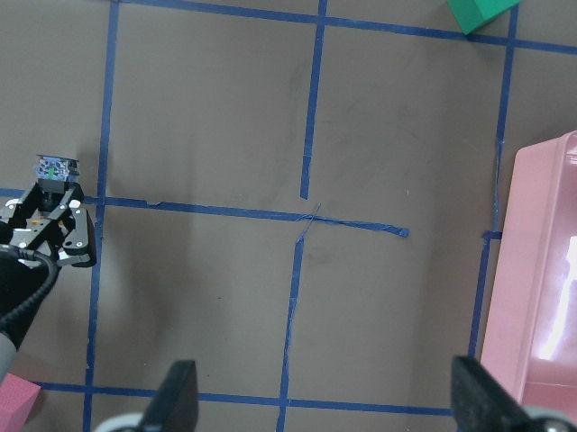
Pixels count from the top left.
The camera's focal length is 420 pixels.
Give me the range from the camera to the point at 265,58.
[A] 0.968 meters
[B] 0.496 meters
B

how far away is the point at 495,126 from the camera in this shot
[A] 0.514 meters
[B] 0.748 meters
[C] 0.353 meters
A

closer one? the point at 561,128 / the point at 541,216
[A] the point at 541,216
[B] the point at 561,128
A

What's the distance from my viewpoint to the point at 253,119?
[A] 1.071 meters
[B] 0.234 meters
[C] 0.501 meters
C

